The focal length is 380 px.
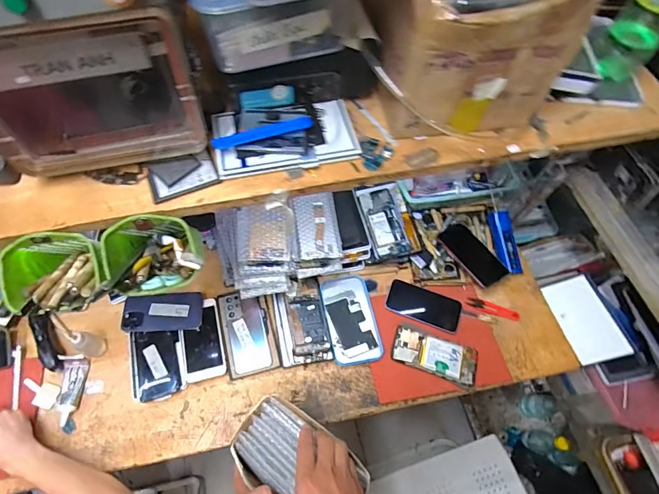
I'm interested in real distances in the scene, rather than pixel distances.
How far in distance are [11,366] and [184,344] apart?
337 millimetres

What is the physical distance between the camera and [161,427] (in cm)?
66.1

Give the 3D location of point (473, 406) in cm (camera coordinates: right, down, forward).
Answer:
(47.4, 53.6, 131.9)

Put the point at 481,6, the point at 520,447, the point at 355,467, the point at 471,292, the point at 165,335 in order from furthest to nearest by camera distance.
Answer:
the point at 520,447 → the point at 471,292 → the point at 165,335 → the point at 355,467 → the point at 481,6

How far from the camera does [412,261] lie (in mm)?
845

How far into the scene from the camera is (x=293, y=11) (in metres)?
0.348

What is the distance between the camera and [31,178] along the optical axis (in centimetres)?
41.9

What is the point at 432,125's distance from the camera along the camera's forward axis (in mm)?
455

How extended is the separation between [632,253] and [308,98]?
0.568 meters

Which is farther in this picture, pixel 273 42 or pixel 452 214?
pixel 452 214

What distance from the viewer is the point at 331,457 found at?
0.470 m

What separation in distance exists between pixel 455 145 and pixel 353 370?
0.461 meters

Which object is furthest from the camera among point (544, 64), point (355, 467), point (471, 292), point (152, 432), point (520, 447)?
point (520, 447)

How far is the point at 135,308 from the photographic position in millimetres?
733

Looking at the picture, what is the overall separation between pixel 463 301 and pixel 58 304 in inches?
28.31

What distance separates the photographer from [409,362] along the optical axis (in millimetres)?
741

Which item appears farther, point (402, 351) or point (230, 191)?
point (402, 351)

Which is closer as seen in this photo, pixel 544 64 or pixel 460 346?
pixel 544 64

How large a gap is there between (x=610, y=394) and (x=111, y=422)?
96.8 cm

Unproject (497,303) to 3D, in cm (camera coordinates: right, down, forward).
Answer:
(34.7, 11.9, 83.2)

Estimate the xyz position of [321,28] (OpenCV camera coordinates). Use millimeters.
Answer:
(-9, -211, 365)

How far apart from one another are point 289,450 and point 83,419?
0.422 meters

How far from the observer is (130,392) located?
0.677 m
